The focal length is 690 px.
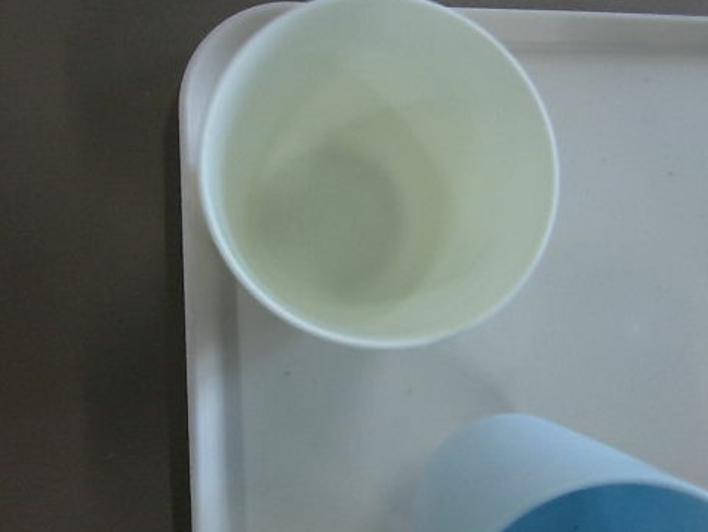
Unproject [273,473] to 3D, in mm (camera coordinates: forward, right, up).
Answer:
(219, -25, -65)

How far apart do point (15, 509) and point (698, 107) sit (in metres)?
0.268

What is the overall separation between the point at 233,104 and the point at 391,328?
0.063 m

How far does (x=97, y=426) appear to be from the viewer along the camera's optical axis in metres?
0.212

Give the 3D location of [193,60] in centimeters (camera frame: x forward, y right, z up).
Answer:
(21.3, -5.0, 6.4)

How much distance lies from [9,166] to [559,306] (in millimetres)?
184

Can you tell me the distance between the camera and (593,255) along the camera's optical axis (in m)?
0.243

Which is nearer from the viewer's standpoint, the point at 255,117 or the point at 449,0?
the point at 255,117

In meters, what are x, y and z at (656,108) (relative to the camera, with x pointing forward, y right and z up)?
(0.251, 0.113, 0.059)

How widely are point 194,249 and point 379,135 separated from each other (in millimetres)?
68

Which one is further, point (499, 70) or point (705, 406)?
point (705, 406)

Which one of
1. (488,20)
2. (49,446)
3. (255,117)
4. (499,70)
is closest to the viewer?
(499,70)

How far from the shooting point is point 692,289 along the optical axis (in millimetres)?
249

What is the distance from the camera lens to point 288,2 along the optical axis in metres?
0.218

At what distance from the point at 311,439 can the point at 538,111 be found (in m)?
0.126

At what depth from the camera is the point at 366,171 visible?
0.730 ft

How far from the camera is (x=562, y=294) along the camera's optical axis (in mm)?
240

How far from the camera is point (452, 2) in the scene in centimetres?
24.2

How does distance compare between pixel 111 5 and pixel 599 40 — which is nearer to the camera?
pixel 111 5

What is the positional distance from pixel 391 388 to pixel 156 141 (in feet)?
0.361

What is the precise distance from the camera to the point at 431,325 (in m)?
0.155

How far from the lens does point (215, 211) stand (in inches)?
5.59

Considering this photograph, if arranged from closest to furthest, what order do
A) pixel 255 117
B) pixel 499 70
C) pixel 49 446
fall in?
pixel 499 70 → pixel 255 117 → pixel 49 446
